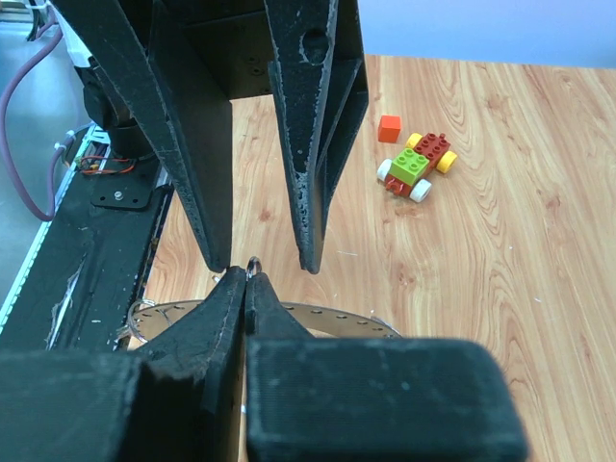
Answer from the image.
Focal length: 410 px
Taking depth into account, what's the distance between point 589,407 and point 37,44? 88.8 centimeters
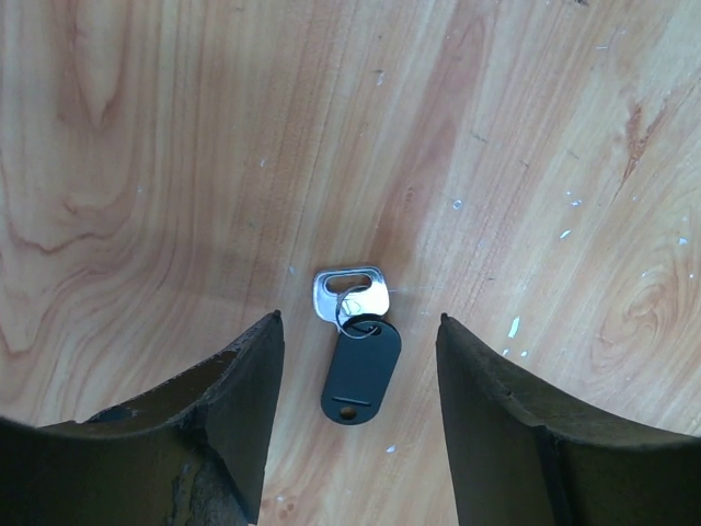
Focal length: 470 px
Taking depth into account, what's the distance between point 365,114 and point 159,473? 10.7 centimeters
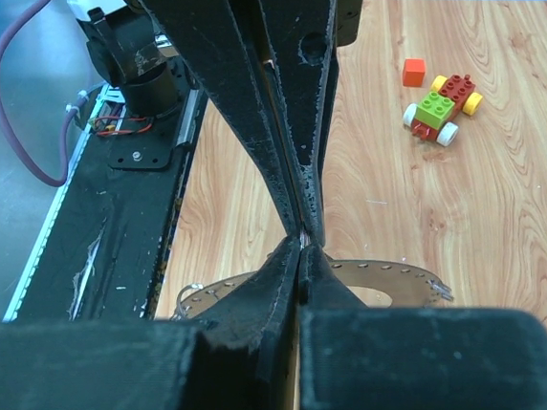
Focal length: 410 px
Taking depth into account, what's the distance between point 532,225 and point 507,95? 19.6 centimeters
